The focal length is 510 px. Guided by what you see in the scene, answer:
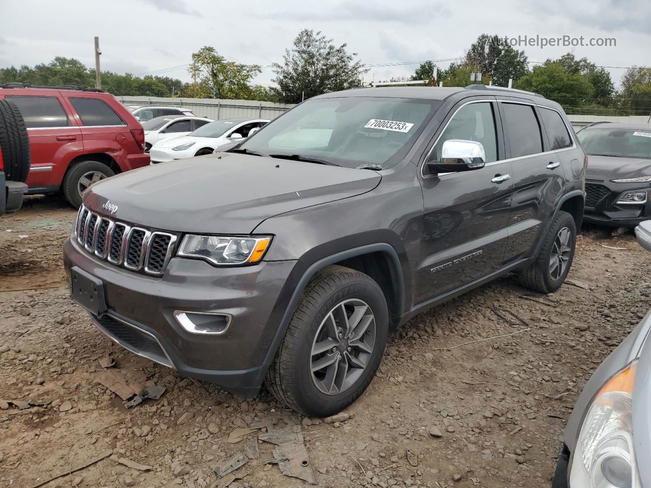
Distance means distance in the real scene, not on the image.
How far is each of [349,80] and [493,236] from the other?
26364 millimetres

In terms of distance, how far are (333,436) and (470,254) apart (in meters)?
1.52

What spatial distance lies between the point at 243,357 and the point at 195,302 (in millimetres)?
336

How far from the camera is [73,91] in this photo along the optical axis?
304 inches

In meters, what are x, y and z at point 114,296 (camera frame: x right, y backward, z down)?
(-1.00, -2.43, 0.25)

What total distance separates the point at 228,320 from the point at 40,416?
4.21 feet

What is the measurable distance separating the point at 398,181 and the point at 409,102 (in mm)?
825

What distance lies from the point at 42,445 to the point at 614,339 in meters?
3.87

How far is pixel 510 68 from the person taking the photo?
259 feet

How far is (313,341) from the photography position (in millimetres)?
2484

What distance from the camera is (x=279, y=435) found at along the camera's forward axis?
263cm

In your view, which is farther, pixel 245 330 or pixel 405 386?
pixel 405 386

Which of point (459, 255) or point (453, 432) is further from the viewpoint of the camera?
point (459, 255)

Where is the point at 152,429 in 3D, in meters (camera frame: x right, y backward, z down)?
(-0.89, -2.64, 0.95)

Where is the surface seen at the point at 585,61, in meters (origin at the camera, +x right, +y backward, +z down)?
(37.70, -74.50, -26.43)

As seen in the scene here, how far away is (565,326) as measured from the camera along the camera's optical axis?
13.6 ft

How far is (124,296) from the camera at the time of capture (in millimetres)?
2381

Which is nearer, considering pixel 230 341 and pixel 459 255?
pixel 230 341

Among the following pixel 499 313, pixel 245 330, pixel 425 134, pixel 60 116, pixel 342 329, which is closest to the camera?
pixel 245 330

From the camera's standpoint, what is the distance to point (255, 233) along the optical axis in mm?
2287

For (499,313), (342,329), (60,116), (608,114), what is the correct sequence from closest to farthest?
1. (342,329)
2. (499,313)
3. (60,116)
4. (608,114)

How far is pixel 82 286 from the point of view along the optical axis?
2635 mm

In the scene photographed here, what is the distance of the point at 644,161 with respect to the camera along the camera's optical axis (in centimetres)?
756
